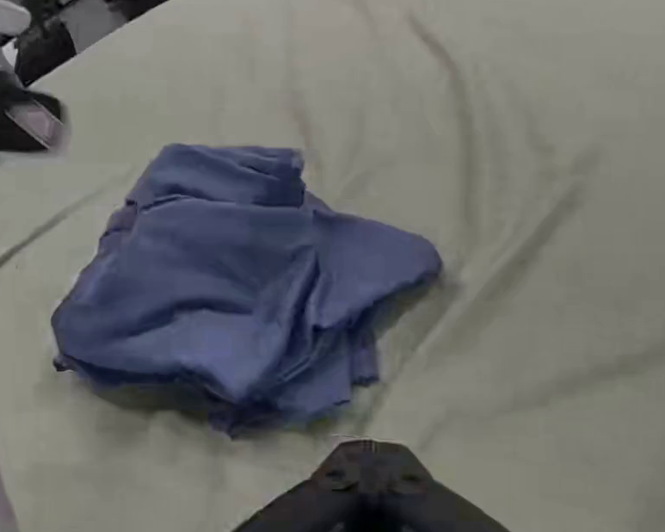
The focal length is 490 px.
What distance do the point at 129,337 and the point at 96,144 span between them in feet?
1.190

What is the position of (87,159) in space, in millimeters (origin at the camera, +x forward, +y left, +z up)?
(524, 289, 121)

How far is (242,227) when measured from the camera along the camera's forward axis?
29.1 centimetres

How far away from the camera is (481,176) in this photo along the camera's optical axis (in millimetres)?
346

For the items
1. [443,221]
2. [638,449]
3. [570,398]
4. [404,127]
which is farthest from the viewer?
[404,127]

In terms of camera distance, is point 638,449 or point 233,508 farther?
point 233,508

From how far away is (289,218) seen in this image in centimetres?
29.9

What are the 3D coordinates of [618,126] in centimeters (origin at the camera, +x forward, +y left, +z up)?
(34.4, -23.2, 11.3)

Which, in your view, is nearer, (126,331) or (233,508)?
(233,508)

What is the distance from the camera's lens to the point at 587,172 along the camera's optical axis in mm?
324

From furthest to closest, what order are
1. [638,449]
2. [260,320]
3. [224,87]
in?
[224,87]
[260,320]
[638,449]

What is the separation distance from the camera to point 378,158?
1.268ft

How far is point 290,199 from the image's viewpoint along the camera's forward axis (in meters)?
0.318

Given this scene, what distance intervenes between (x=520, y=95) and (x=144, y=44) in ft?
2.071

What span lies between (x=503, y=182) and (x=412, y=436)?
19.4 cm

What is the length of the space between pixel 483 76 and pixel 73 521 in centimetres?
49.0

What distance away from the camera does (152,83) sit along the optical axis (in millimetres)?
607

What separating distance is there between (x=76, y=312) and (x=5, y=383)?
5.60 inches

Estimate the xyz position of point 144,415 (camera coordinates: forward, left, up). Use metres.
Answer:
(0.294, 0.121, -0.096)

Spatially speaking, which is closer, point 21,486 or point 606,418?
point 606,418

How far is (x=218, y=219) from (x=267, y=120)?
0.207 metres

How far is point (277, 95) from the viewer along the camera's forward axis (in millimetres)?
491

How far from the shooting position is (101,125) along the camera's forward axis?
572 mm
